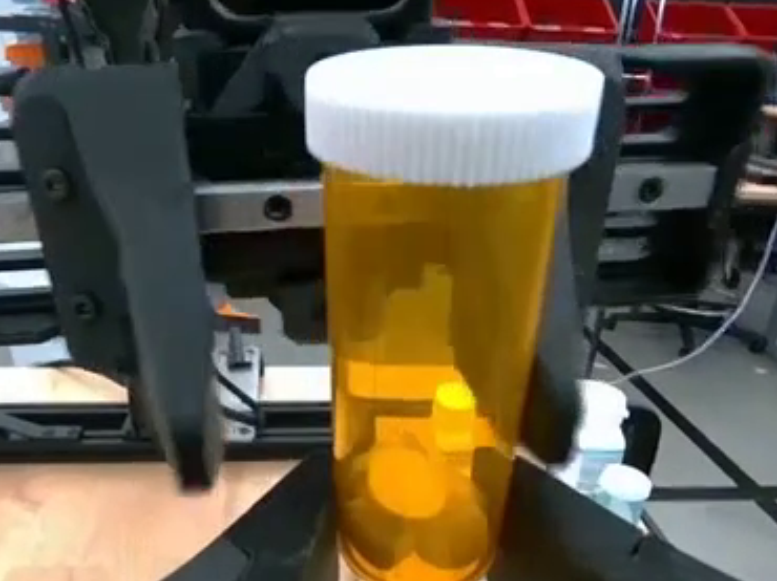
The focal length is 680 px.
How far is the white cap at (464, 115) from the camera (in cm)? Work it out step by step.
Actual size ~ 2.5 cm
Edge pixels: (305, 115), (597, 115)
Size in pixels = 597 - 305 = 292 px
Depth = focal length * actual size / size in pixels = 680 * 2.5 / 292 = 5.8 cm
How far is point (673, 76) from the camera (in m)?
0.14
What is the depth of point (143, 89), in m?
0.12
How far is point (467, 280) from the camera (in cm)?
6.2
